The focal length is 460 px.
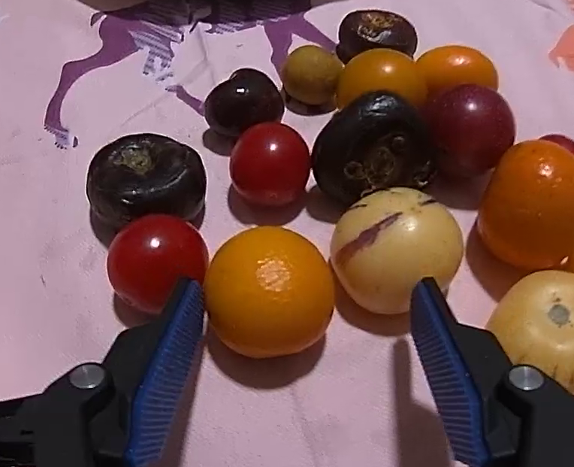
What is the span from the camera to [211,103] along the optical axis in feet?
0.571

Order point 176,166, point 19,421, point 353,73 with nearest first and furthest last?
point 19,421
point 176,166
point 353,73

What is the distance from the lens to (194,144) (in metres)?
0.185

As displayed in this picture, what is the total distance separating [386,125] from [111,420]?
0.393 ft

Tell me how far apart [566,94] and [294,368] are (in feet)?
0.686

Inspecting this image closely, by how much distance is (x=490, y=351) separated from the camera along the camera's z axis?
0.284ft

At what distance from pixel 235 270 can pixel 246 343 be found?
0.063 ft

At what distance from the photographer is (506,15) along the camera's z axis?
0.265 m

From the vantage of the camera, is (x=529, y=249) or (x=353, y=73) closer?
(x=529, y=249)

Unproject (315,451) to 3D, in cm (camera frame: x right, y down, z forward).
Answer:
(0.7, 6.0, 11.7)

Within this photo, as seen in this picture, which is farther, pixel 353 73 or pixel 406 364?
pixel 353 73

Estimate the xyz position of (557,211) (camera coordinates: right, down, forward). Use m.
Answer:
(0.084, -0.005, 0.126)

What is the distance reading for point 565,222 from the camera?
127mm

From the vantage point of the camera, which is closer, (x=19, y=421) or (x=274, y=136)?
(x=19, y=421)

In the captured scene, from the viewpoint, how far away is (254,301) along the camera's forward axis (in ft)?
0.376

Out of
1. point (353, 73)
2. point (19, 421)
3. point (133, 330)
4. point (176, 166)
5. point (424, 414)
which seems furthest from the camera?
point (353, 73)

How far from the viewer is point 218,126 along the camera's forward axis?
0.177 meters

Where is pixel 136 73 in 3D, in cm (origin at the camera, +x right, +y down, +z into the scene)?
(-7.6, -7.8, 21.2)

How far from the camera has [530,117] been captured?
203 millimetres

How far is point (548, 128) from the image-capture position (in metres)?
0.198

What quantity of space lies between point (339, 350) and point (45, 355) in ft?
0.298

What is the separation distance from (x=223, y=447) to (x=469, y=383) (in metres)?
0.070

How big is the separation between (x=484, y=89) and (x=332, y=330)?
0.352ft
